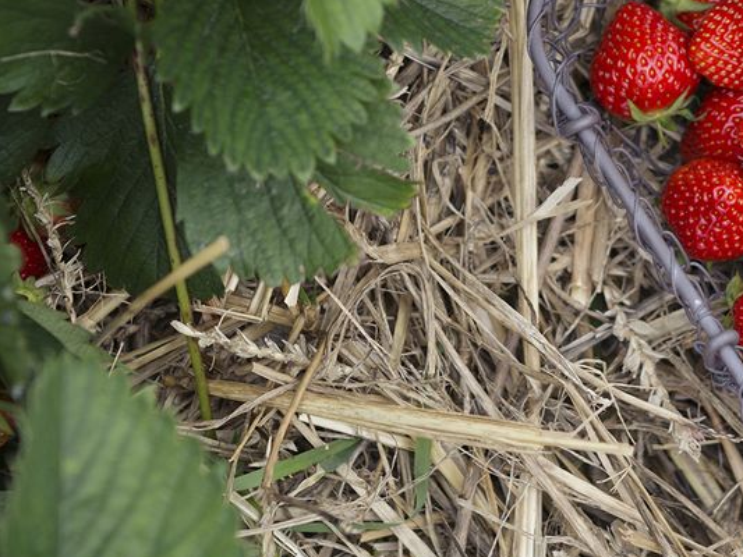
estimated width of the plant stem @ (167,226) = 0.3 centimetres
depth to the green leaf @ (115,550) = 29.7 centimetres
